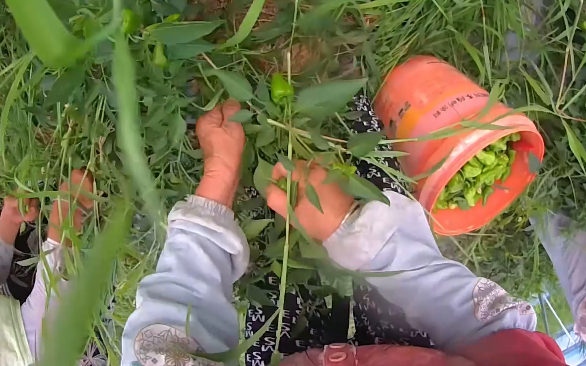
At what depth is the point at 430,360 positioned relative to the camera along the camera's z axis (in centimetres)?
20.8

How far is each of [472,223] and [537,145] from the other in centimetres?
24.7

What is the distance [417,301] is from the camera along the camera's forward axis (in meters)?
0.282

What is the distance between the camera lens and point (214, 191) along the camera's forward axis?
1.141 ft

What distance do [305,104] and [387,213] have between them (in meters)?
0.142

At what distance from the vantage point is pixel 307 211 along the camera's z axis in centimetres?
32.4

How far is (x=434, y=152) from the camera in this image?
0.514 meters

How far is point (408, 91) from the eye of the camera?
627 mm

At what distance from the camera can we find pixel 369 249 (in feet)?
0.978

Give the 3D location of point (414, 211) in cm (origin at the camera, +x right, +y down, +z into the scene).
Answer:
(13.8, 3.6, 33.1)

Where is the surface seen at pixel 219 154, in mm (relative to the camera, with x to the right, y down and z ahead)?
(-87, -32, 353)

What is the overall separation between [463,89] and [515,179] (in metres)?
0.278

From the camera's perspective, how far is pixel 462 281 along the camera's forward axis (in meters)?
0.273

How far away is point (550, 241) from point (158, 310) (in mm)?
1185

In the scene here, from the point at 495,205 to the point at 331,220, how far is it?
0.547m

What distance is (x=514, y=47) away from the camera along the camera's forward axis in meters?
0.591

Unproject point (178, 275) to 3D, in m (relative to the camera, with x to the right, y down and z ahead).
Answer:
(-0.121, 0.099, 0.295)
